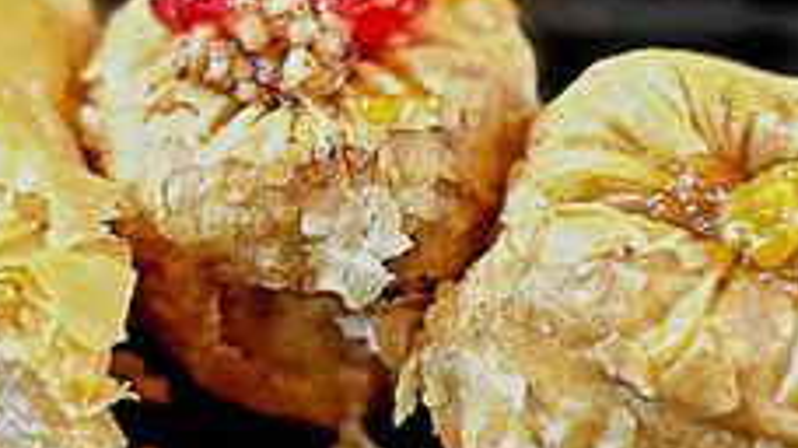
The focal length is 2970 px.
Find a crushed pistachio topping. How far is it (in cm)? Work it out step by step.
Position in the image: (267, 50)
Edge pixels: (173, 54), (351, 47)
Span in the image = √((351 - 173)² + (54 - 47)²) = 178 px
Real span ≈ 1.7 cm
Depth = focal length × real span / span in the image = 2970 × 1.7 / 178 = 28.4 cm
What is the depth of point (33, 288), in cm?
26.9
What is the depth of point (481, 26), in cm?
28.9
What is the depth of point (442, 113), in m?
0.276
